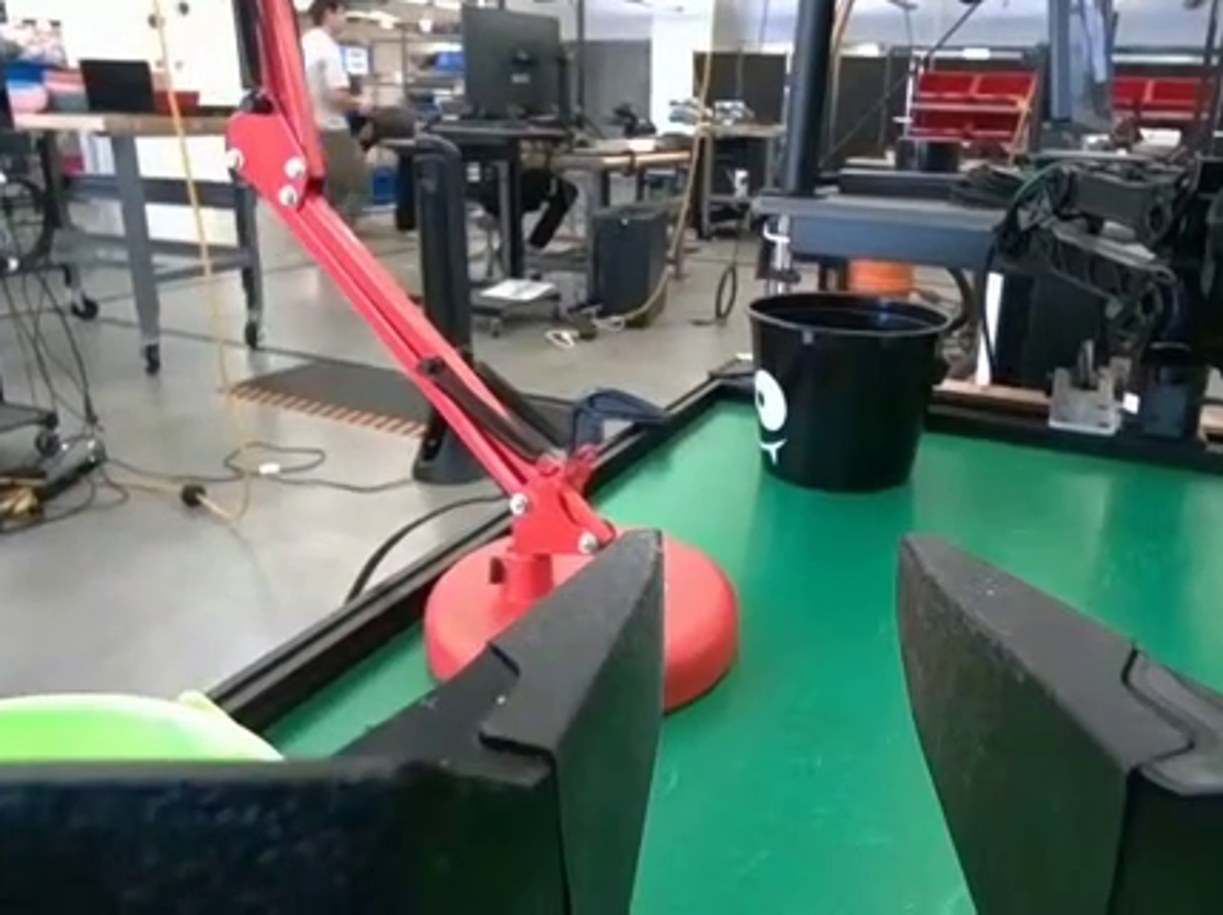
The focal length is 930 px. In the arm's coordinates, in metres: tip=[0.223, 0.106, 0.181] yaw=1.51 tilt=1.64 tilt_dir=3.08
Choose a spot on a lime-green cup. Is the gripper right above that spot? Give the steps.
Lime-green cup: pixel (12, 733)
Where the gripper would land: below the image
Offset right in the image ≈ -0.160 m
Offset up in the image ≈ 0.071 m
Image right, in the arm's axes = (cos(yaw), sin(yaw)) = (cos(1.51), sin(1.51)) = (0.061, 0.998)
Image up, in the arm's axes = (-sin(yaw), cos(yaw)) = (-0.998, 0.061)
Move = offset right × image right + offset up × image up = -0.160 × (0.061, 0.998) + 0.071 × (-0.998, 0.061) = (-0.081, -0.155) m
New position = tip + move = (0.223, 0.106) + (-0.081, -0.155) = (0.142, -0.049) m
Length of the move = √((-0.081)² + (-0.155)²) = 0.175 m
Lined up (within 0.02 m)? 0.175 ≥ 0.02, so no
